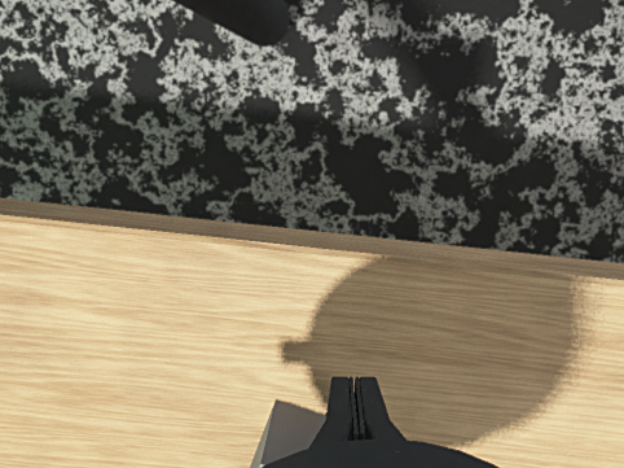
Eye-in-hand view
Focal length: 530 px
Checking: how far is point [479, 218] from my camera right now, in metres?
Close to 0.998 m.
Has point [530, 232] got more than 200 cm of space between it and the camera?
no
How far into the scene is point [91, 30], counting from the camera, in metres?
About 0.960 m.
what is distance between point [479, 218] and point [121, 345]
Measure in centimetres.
About 87.4 cm.
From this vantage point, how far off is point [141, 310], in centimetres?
The camera is 21.8 cm from point [141, 310].
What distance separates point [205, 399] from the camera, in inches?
8.9 in.
